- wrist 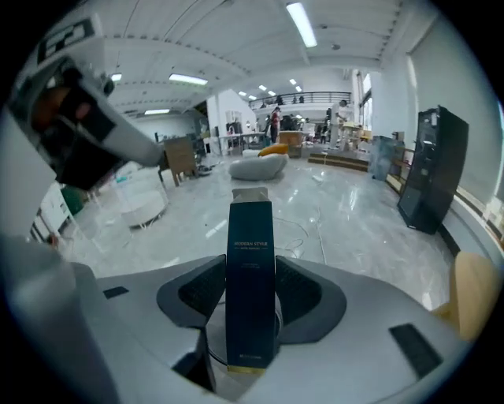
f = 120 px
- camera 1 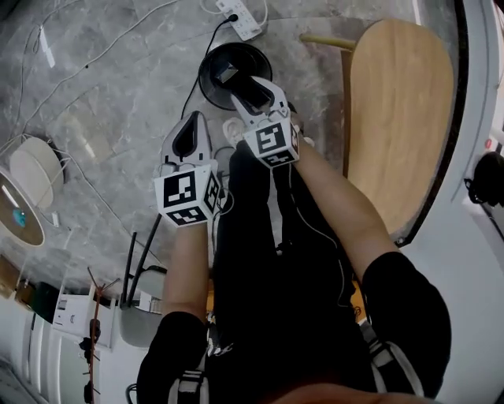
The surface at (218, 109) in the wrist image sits 4.18 meters from the camera.
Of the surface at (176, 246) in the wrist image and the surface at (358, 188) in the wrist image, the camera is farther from the surface at (358, 188) in the wrist image.
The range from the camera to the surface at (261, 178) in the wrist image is 1.59 meters.
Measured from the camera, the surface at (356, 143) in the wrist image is 2.91 meters away.
